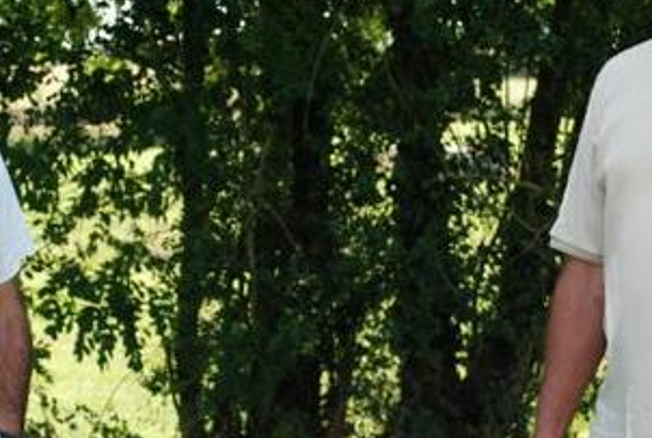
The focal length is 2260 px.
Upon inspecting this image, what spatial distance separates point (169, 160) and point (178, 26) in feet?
2.14

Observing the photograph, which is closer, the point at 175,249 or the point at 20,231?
the point at 20,231

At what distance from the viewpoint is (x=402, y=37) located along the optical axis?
1133 cm

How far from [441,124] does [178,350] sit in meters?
1.75

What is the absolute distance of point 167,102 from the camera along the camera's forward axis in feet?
35.7

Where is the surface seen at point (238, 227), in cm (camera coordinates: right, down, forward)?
(-44, 4, 1139)

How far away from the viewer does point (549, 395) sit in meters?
4.26

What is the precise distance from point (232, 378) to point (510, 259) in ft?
5.11

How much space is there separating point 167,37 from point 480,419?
2.60m

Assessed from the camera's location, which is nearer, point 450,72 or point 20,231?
point 20,231

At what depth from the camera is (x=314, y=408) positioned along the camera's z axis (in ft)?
38.7

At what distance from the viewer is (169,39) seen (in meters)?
10.9

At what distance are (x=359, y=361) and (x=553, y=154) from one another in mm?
1466

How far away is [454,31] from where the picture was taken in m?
11.2

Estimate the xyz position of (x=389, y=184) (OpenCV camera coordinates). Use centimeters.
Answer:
(32, -17, 1143)

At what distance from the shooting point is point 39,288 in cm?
1104

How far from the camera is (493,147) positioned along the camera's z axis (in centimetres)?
1143

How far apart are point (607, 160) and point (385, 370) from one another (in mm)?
7740

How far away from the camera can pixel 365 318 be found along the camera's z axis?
38.2 feet

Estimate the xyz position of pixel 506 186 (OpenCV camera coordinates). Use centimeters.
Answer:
(91, -16, 1148)
